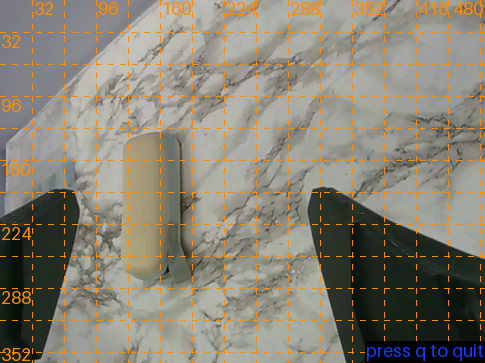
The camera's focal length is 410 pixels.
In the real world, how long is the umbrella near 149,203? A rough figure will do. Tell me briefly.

That's around 18 centimetres.

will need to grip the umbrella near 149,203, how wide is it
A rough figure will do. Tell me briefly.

Looks like 7 centimetres.

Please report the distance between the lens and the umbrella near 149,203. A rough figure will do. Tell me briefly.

50 centimetres.

